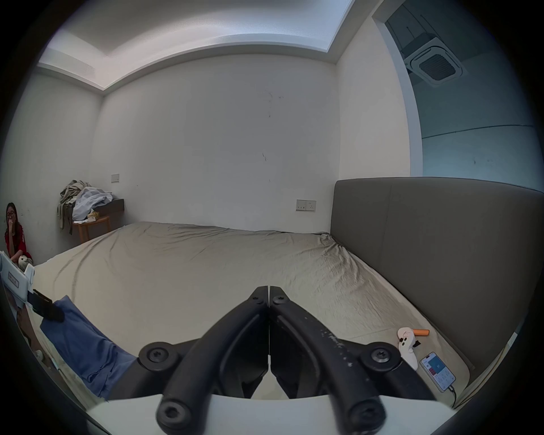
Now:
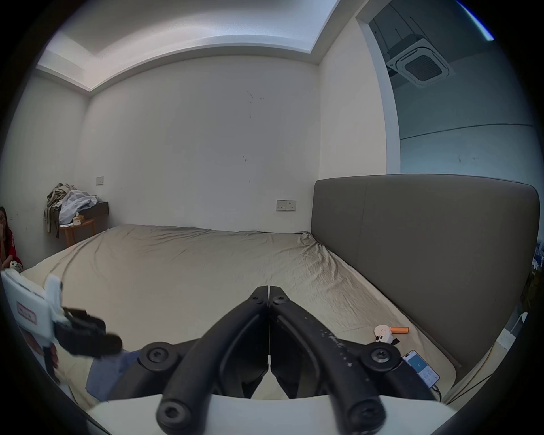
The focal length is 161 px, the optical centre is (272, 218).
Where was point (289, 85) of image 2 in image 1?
[308, 84]
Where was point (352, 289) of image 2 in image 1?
[374, 291]
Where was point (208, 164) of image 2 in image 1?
[228, 163]
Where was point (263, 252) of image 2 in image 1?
[284, 252]
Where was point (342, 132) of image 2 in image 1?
[363, 133]
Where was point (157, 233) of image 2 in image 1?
[174, 231]
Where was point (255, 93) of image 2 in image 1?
[273, 92]
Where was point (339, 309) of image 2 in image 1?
[364, 311]
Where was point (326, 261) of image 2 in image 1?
[348, 263]
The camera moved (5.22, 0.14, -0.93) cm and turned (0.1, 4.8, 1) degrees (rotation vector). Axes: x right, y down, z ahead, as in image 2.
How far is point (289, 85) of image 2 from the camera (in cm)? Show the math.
Same point in image 1: (308, 84)
Lens distortion: too large to triangulate
Depth by eye ≈ 121.0 cm
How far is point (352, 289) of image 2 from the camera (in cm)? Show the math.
Same point in image 1: (374, 291)
Lens distortion: too large to triangulate
Depth by eye ≈ 60.4 cm
